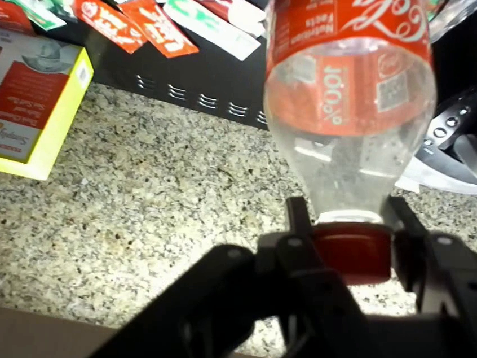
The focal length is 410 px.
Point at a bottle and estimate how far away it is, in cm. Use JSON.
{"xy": [349, 72], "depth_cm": 14.6}
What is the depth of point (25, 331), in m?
0.289
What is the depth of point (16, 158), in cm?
42.5
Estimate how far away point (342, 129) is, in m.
0.147
